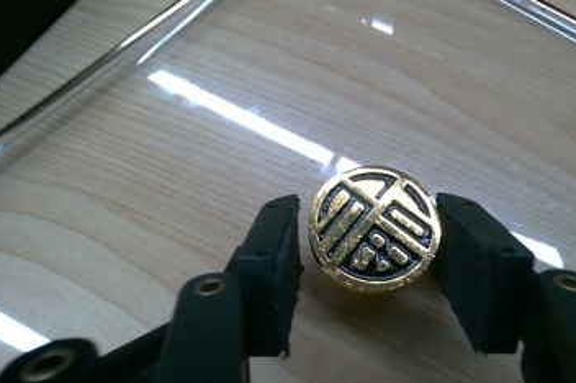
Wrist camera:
Looking at the picture, what's the actual width of the round gold-and-black token? Roughly is fine. Don't use digits. -> three centimetres
What's the depth of the round gold-and-black token in this frame? Roughly is fine. Don't use digits. -> nine centimetres
